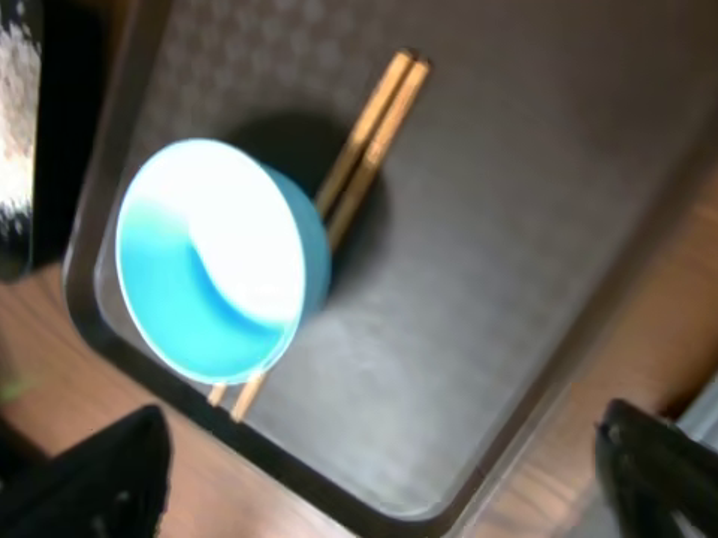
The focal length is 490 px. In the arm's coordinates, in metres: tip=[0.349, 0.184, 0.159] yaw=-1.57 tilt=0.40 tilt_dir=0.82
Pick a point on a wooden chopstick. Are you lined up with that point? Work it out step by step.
Wooden chopstick: pixel (382, 118)
Going straight down, the gripper lands at: (471, 285)
Offset right in the image ≈ -0.048 m
Offset up in the image ≈ 0.084 m
Image right, in the arm's axes = (cos(yaw), sin(yaw)) = (cos(-1.57), sin(-1.57)) = (0.001, -1.000)
Image up, in the arm's axes = (-sin(yaw), cos(yaw)) = (1.000, 0.001)
Move = offset right × image right + offset up × image up = -0.048 × (0.001, -1.000) + 0.084 × (1.000, 0.001) = (0.084, 0.048) m
New position = tip + move = (0.349, 0.184) + (0.084, 0.048) = (0.433, 0.232) m
Distance to move = √(0.084² + 0.048²) = 0.097 m
Lined up (within 0.02 m)? 0.097 ≥ 0.02, so no
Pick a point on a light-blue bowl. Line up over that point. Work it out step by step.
Light-blue bowl: pixel (222, 247)
Going straight down, the gripper lands at: (471, 285)
Offset right in the image ≈ -0.146 m
Offset up in the image ≈ 0.014 m
Image right, in the arm's axes = (cos(yaw), sin(yaw)) = (cos(-1.57), sin(-1.57)) = (0.001, -1.000)
Image up, in the arm's axes = (-sin(yaw), cos(yaw)) = (1.000, 0.001)
Move = offset right × image right + offset up × image up = -0.146 × (0.001, -1.000) + 0.014 × (1.000, 0.001) = (0.014, 0.146) m
New position = tip + move = (0.349, 0.184) + (0.014, 0.146) = (0.363, 0.330) m
Distance to move = √(0.014² + 0.146²) = 0.147 m
Lined up to begin with (within 0.02 m)? 0.147 ≥ 0.02, so no
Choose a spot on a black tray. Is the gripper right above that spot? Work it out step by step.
Black tray: pixel (584, 96)
Going straight down, the gripper lands at: (471, 285)
Offset right in the image ≈ 0.048 m
Offset up in the image ≈ 0.091 m
Image right, in the arm's axes = (cos(yaw), sin(yaw)) = (cos(-1.57), sin(-1.57)) = (0.001, -1.000)
Image up, in the arm's axes = (-sin(yaw), cos(yaw)) = (1.000, 0.001)
Move = offset right × image right + offset up × image up = 0.048 × (0.001, -1.000) + 0.091 × (1.000, 0.001) = (0.091, -0.048) m
New position = tip + move = (0.349, 0.184) + (0.091, -0.048) = (0.440, 0.136) m
Distance to move = √(0.091² + (-0.048)²) = 0.103 m
Lined up (within 0.02 m)? 0.103 ≥ 0.02, so no
